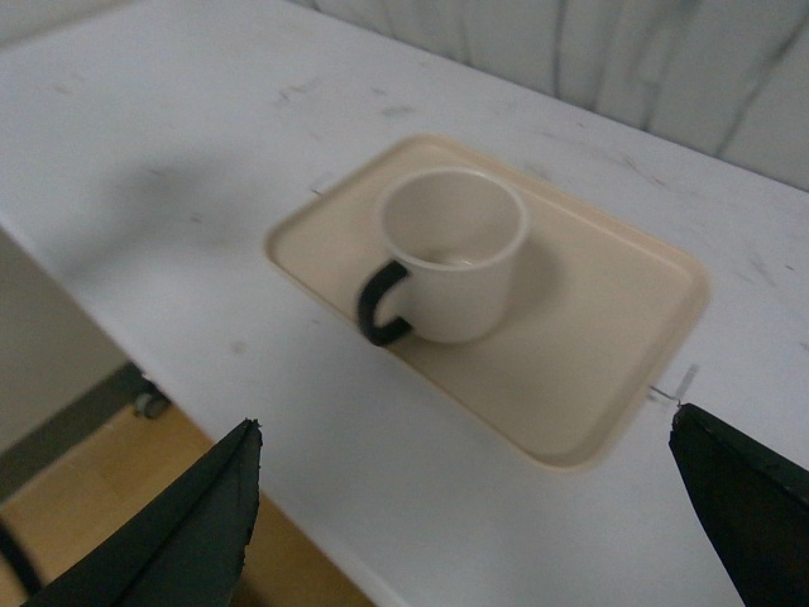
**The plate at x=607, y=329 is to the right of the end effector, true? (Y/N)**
Y

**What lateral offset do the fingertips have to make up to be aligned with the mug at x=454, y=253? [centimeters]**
Right 3.1 centimeters

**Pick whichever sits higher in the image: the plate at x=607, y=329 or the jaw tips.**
The plate at x=607, y=329

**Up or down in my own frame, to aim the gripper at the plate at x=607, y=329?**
Down

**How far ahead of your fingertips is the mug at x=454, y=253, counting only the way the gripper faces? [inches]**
11.9 inches

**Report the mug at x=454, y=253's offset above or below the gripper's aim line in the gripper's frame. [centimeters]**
Down 9.6 centimeters

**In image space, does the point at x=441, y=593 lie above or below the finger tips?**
Below

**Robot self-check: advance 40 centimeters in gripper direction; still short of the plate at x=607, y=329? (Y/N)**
N

